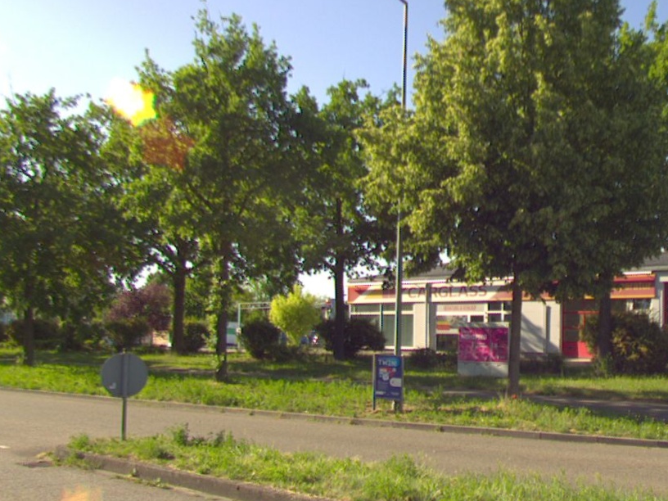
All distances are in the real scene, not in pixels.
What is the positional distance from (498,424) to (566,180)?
440cm

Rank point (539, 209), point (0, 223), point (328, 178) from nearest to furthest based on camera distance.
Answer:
point (539, 209) < point (328, 178) < point (0, 223)

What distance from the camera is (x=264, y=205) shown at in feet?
86.3

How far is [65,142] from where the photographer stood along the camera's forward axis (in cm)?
3276

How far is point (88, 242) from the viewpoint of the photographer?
30.1 meters

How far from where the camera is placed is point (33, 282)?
30.1 meters

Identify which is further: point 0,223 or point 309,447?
point 0,223

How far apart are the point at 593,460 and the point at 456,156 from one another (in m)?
5.36

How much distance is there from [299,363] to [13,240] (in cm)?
1135

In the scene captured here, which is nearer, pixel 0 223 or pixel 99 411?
pixel 99 411

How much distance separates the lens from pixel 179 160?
2195cm

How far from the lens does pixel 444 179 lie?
1497 cm

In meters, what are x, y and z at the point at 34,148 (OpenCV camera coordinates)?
(-10.85, -3.57, 33.20)

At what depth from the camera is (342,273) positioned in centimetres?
3208

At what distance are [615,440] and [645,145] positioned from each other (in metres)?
5.14

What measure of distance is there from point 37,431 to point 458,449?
24.8ft

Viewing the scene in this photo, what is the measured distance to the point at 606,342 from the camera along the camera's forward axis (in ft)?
74.5

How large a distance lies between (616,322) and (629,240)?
8560mm

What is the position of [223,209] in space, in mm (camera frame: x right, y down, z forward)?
(-2721, -1004, 21882)

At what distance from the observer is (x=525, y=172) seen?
1344 centimetres

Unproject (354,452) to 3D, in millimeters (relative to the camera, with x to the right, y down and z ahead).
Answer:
(299, 2866, 11887)

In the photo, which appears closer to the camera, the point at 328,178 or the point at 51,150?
the point at 328,178

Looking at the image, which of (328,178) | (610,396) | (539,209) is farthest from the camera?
(328,178)
